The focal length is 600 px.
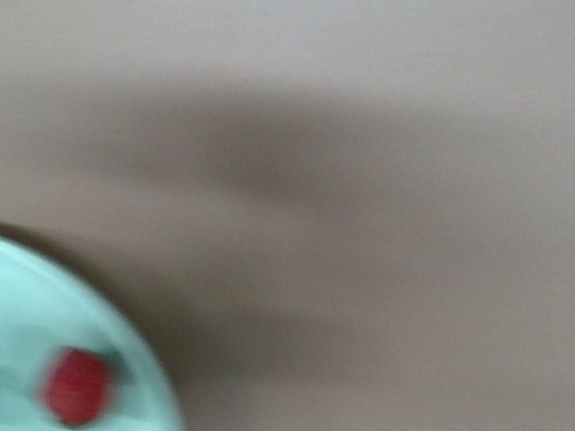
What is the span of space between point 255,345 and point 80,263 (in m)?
0.083

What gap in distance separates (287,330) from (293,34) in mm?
119

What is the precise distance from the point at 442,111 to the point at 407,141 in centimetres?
1.6

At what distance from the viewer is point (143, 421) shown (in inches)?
9.97

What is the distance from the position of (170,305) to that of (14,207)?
0.077 meters

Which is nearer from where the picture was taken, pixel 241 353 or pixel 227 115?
pixel 227 115

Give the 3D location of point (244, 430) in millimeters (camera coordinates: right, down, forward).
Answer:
(-20, 101, 271)

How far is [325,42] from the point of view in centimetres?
22.0

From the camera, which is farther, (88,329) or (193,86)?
(88,329)

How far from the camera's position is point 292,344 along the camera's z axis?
25.7 centimetres

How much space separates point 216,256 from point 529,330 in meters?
0.134

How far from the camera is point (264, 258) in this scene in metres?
0.245

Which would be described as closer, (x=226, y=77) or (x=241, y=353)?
(x=226, y=77)

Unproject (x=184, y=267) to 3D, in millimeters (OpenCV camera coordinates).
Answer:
(-43, 22, 245)

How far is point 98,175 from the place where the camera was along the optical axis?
232mm

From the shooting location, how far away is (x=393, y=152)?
9.18 inches

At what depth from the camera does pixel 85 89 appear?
22.2 cm

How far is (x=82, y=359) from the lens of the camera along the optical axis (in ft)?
0.774

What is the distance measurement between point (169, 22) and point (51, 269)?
0.333 feet

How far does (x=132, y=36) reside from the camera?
0.217 m

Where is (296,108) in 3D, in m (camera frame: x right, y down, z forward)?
(0.003, -0.039, 0.227)
